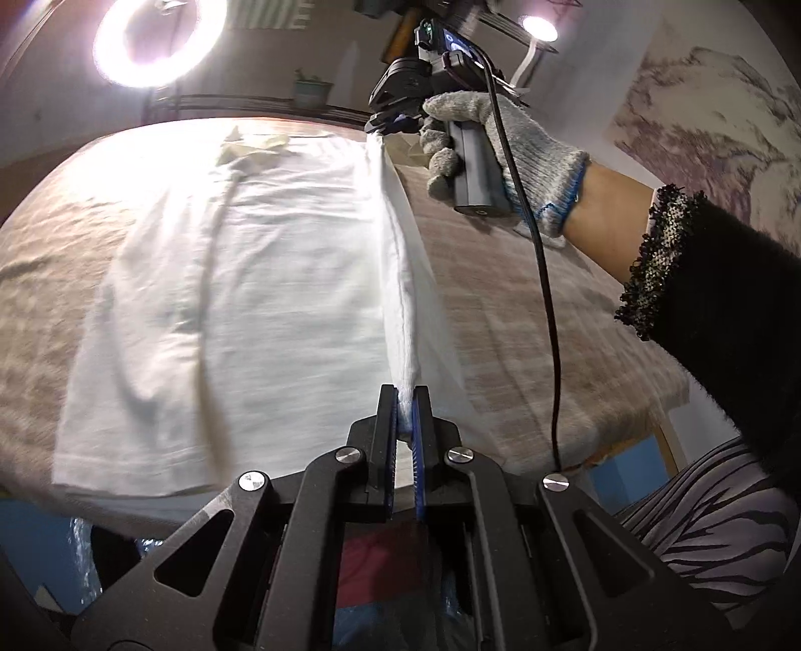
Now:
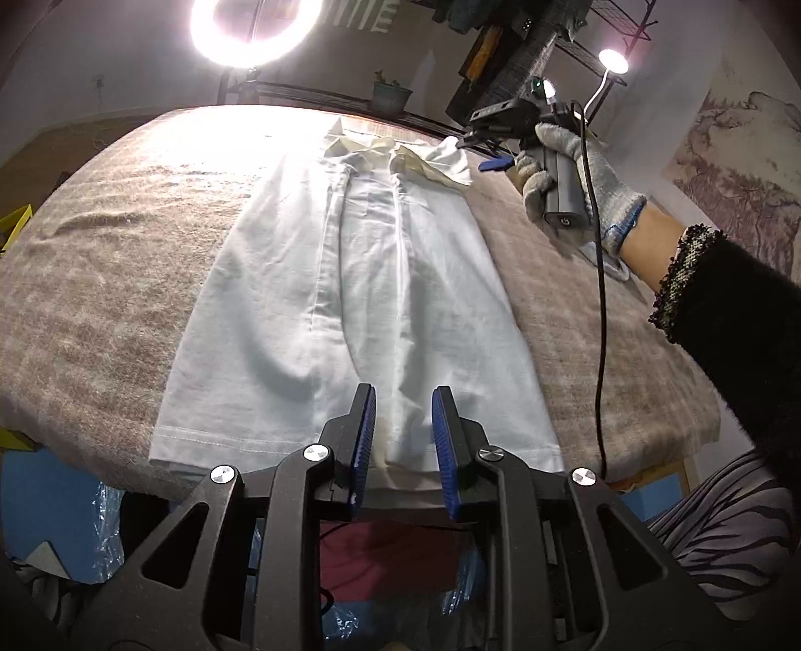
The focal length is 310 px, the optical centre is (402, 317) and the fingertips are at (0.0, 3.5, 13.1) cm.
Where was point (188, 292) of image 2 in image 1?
[80, 327]
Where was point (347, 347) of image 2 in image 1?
[197, 363]
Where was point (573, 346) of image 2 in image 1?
[486, 328]
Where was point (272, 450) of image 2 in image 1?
[135, 470]
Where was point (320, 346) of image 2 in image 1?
[166, 366]
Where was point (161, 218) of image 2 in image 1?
[64, 257]
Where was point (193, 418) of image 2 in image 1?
[79, 445]
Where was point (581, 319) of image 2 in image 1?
[498, 296]
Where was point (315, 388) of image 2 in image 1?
[158, 410]
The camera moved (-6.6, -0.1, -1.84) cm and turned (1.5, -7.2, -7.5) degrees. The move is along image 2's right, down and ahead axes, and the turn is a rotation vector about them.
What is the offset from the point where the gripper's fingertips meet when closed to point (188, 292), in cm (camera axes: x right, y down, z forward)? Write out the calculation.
Same point in image 1: (80, 327)
Lens distortion: too large to triangulate
Depth by eye ≈ 17.3 cm
Right of the camera ≈ -14.5 cm
Down from the camera ≈ -1.7 cm
Offset = (right, down, depth) - fingertips = (-14.5, -1.7, 17.3) - (0.0, 3.5, 13.1) = (-14.5, -5.2, 4.2) cm
Between the fingers? no
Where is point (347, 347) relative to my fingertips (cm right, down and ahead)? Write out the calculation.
Same point in image 1: (197, 363)
Lens distortion: too large to triangulate
Depth by eye ≈ 17.1 cm
Right of the camera = (x - centre x) * depth / focal length = (347 - 402) * 17.1 / 310 = -3.0 cm
Down from the camera = (y - centre y) * depth / focal length = (347 - 317) * 17.1 / 310 = 1.7 cm
Offset = (right, down, depth) - fingertips = (-3.0, 1.7, 17.1) - (0.0, 3.5, 13.1) = (-3.0, -1.8, 4.0) cm
Between the fingers? no
